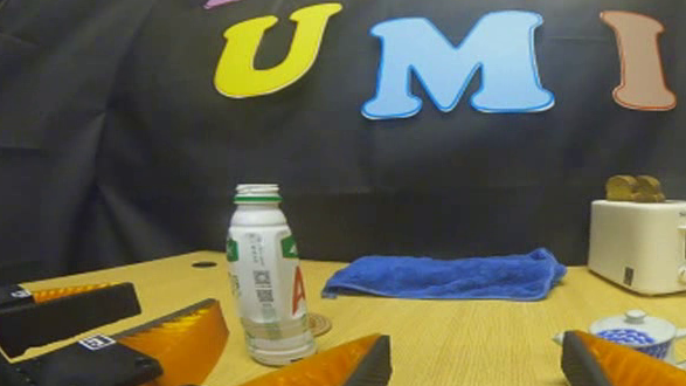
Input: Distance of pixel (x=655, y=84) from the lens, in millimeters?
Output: It's 484 mm away.
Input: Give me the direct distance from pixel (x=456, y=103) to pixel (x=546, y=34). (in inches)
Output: Close to 9.6 in.
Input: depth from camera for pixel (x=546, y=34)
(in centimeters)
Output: I'd estimate 56.8 cm.
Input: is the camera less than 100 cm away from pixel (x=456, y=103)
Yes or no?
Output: yes
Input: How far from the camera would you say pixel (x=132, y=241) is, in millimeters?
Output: 776 mm or so.
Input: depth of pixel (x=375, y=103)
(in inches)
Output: It's 25.9 in away.
